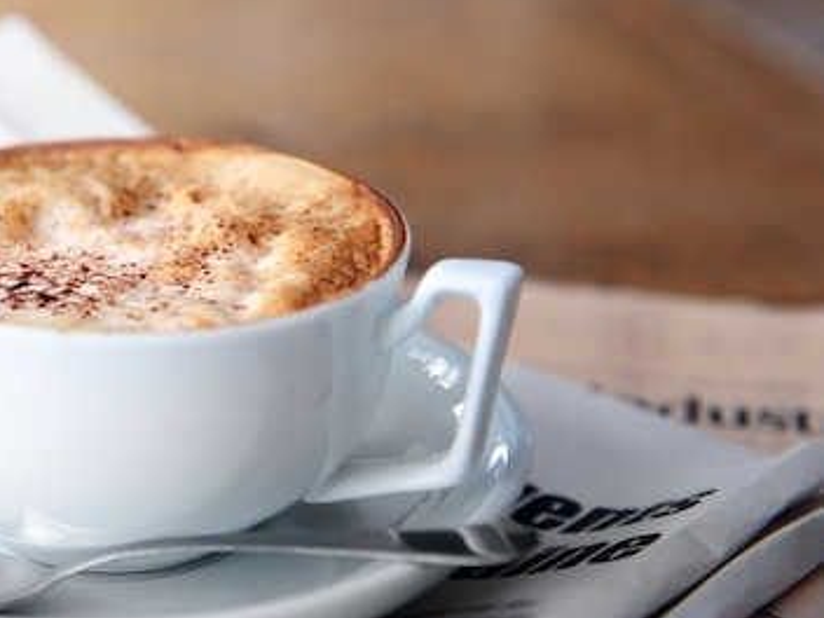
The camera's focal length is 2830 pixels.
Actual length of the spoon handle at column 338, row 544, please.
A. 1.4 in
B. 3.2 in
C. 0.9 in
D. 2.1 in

B

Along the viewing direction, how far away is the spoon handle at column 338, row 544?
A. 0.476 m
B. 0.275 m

A

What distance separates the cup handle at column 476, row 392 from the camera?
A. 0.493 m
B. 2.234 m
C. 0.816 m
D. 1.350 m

A

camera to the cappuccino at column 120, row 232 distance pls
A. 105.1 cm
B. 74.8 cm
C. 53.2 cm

C

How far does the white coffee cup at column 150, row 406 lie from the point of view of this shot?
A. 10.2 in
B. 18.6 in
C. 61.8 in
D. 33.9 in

B

